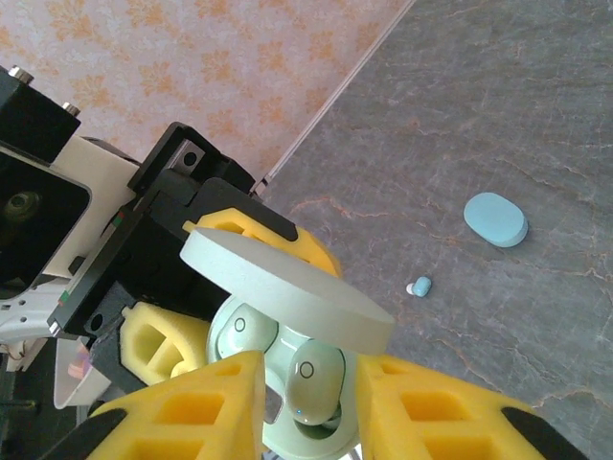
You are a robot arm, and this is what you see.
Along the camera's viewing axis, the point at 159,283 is 15.0 cm out.
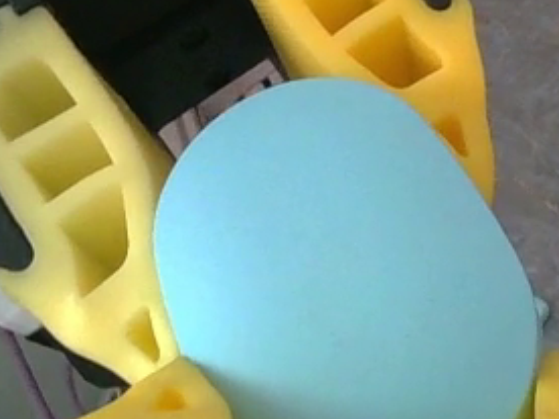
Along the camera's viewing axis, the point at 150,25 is 15.6 cm out.
